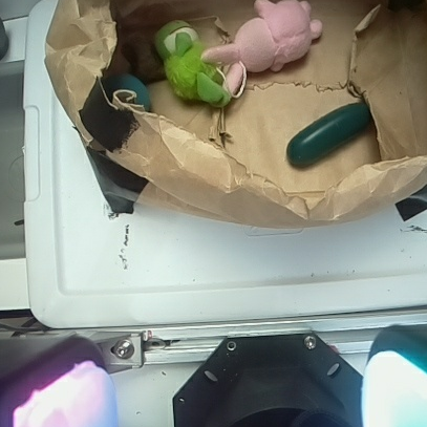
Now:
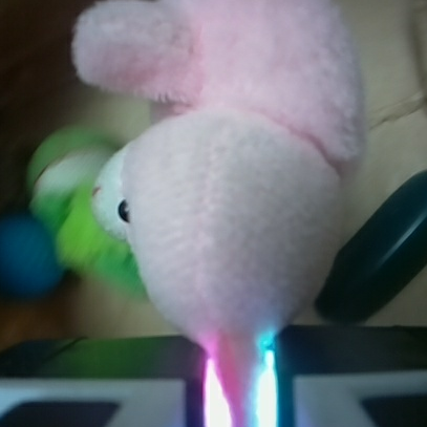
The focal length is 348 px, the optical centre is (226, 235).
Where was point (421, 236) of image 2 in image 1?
[329, 132]
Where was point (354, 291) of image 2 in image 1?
[294, 151]
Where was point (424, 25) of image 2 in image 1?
[355, 53]
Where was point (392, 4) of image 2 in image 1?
[344, 40]
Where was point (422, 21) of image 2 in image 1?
[355, 50]
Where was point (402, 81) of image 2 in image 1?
[339, 74]
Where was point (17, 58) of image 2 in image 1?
[154, 2]
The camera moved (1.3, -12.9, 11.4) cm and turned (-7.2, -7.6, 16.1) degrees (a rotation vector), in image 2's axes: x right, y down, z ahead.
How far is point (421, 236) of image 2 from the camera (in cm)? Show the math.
In image 1: (329, 132)
Lens distortion: small
Without the rotation = (329, 132) rotated by (7.2, 7.6, -16.1) degrees = (345, 42)
Shift in y = 42 - 236 = -194 px
Pixels from centre = 42 - 235 = -193 px
Depth = (focal length × move down - pixels from centre × move ahead) / shift = (348 × (-12.9) - (-193) × 11.4) / (-194) = (-4489.2 - (-2200.2)) / (-194) = -2289 / (-194) = 11.8 cm
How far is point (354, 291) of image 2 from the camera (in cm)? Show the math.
In image 1: (294, 151)
Lens distortion: small
Without the rotation = (294, 151) rotated by (7.2, 7.6, -16.1) degrees = (312, 76)
Shift in y = 76 - 291 = -215 px
Pixels from centre = 76 - 235 = -159 px
Depth = (focal length × move down - pixels from centre × move ahead) / shift = (348 × (-12.9) - (-159) × 11.4) / (-215) = (-4489.2 - (-1812.6)) / (-215) = -2676.6 / (-215) = 12.4 cm
